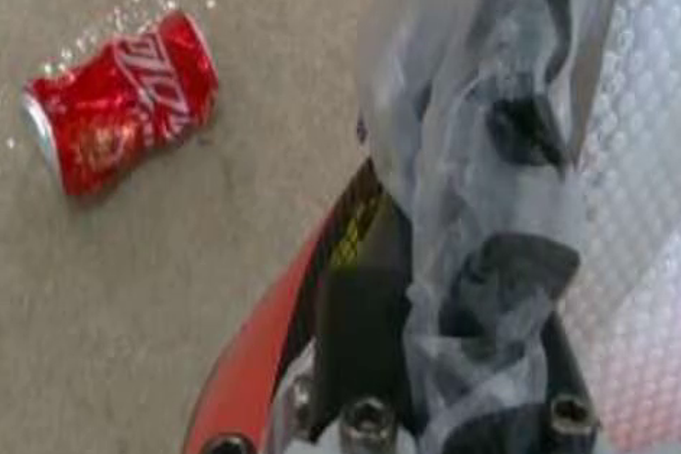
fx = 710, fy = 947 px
- true length of the red can near (120, 101): 11.9 cm.
